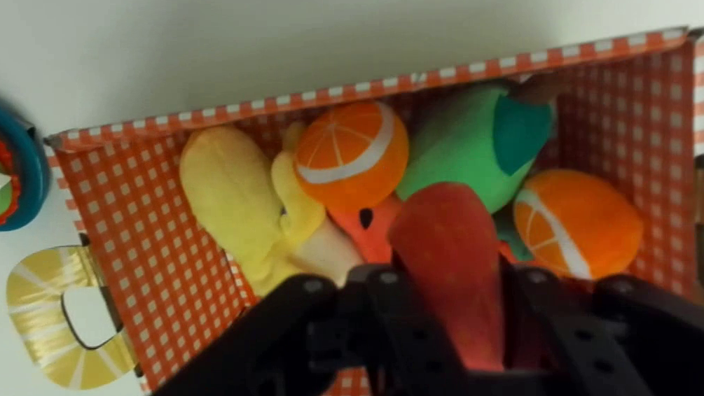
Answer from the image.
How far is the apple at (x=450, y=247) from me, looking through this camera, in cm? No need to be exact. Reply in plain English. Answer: The estimated depth of the apple at (x=450, y=247) from the camera is 15 cm.
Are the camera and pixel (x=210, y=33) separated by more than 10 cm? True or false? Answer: true
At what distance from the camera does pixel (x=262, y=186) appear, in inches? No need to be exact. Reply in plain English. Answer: Pixel (x=262, y=186) has a depth from the camera of 11 in.
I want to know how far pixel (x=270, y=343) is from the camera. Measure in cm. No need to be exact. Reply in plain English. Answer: Looking through the camera, pixel (x=270, y=343) is about 10 cm away.
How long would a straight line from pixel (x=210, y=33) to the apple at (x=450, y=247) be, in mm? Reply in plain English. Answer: The 3D distance between pixel (x=210, y=33) and the apple at (x=450, y=247) comes to 214 mm.
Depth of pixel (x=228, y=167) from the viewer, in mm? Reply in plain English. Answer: The depth of pixel (x=228, y=167) is 265 mm.
